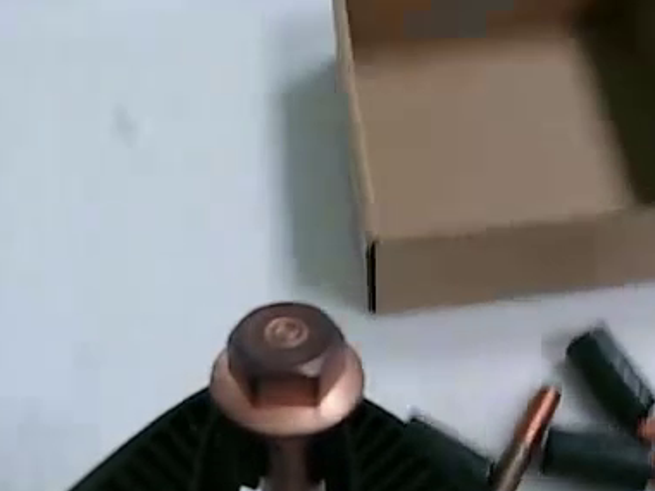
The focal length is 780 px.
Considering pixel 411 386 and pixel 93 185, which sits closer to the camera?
pixel 411 386

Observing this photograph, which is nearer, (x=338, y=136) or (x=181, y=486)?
(x=181, y=486)

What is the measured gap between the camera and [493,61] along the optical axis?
0.389 meters

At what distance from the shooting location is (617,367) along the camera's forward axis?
28.6cm

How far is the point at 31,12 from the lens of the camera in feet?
1.433

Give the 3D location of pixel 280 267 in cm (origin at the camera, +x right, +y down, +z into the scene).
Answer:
(-2.1, 1.0, 33.7)

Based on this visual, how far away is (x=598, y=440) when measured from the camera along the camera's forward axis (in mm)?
271

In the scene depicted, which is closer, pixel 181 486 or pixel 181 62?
pixel 181 486

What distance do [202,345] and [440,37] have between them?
19.7 cm

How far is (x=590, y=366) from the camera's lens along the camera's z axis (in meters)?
0.290

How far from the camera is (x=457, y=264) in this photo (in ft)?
0.971

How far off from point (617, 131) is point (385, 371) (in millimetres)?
159

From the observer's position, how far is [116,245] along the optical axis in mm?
350

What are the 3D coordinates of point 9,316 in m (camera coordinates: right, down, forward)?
(-0.137, 0.030, 0.333)

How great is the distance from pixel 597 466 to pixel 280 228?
0.164m

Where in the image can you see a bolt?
(286, 383)

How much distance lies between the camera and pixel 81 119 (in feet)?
1.287

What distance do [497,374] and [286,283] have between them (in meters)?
0.095
